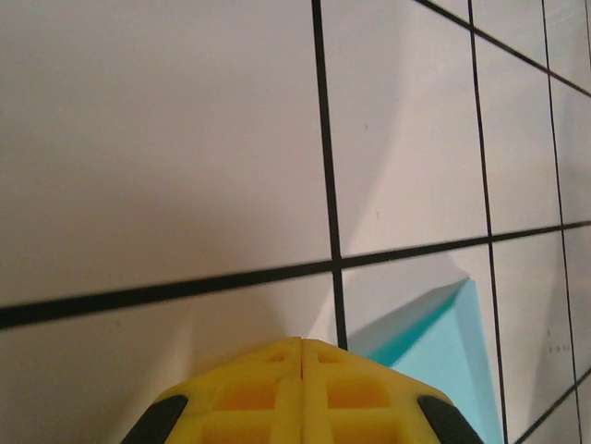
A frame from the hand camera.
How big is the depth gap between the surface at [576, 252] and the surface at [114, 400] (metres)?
Compared with the surface at [114, 400], the surface at [576, 252] is farther from the lens by 0.173 metres.
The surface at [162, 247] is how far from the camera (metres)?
From the lens, the surface at [162, 247] is about 0.079 metres away.
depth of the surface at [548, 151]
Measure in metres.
The distance between the camera and the surface at [548, 151] comes out to 0.224 metres.
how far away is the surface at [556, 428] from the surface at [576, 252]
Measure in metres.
The distance from the surface at [576, 252] to the surface at [556, 428] is 0.113 metres.
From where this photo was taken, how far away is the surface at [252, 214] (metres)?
Seen from the camera, the surface at [252, 214] lies at a depth of 0.093 metres.
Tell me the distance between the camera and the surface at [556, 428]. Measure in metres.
The camera depth at the surface at [556, 428] is 0.206 metres.
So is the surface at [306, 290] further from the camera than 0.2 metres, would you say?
no
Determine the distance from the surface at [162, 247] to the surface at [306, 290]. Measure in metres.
The straight-line distance between the surface at [162, 247] and the surface at [306, 290] is 0.041 metres.
